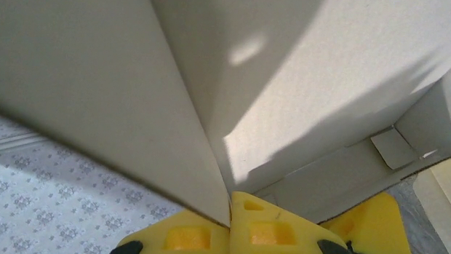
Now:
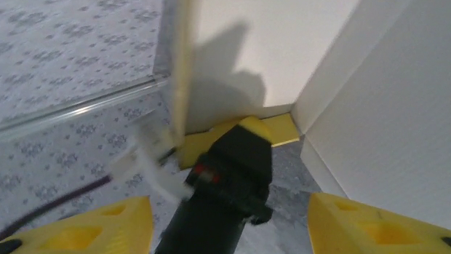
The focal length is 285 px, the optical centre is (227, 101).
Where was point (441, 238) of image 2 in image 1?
on the gripper
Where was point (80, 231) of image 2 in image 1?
on the gripper
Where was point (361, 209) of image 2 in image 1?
on the gripper
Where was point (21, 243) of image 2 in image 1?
on the gripper
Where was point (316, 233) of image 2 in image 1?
on the gripper
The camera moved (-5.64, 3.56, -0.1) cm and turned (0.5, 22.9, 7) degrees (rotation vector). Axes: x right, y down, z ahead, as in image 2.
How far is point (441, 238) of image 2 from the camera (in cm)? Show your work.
Same point in image 1: it moves with the camera, so can't triangulate
Depth by eye ≈ 6.3 cm
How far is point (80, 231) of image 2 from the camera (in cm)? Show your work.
Same point in image 1: it moves with the camera, so can't triangulate
Depth by eye ≈ 7.2 cm
